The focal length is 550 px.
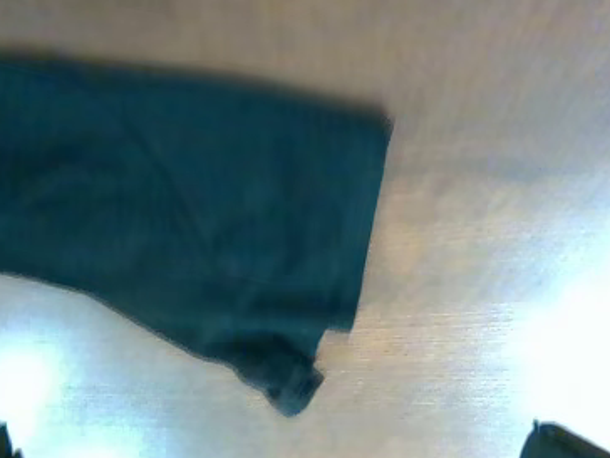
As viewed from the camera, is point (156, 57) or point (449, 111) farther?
point (156, 57)

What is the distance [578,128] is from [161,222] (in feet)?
0.73

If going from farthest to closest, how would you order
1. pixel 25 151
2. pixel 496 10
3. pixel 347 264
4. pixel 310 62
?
1. pixel 25 151
2. pixel 347 264
3. pixel 310 62
4. pixel 496 10

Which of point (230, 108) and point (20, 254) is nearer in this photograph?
point (230, 108)

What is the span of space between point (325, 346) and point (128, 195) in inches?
5.81

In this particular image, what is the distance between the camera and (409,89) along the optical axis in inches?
10.71

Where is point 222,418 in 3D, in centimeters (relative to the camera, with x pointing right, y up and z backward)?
(-5.5, -12.5, -35.0)

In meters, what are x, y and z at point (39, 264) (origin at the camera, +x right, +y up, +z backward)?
(-0.176, -0.023, -0.348)

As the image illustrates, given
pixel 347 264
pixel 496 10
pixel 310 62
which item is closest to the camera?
pixel 496 10

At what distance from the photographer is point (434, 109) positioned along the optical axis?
0.27 meters

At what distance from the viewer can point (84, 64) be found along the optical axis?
307 mm

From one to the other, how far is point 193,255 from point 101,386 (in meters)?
0.13

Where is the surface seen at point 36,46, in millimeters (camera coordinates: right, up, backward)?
(-157, 107, -312)

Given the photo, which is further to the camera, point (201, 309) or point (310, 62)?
point (201, 309)

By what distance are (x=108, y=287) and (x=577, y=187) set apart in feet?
0.89

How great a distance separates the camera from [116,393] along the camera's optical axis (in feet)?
1.20

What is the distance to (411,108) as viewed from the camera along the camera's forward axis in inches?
10.80

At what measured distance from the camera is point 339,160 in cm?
28.7

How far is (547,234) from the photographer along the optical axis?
276 millimetres

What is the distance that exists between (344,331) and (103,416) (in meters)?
0.19

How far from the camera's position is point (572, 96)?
10.14 inches

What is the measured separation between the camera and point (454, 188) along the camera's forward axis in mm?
279

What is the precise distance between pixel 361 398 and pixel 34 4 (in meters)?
0.30
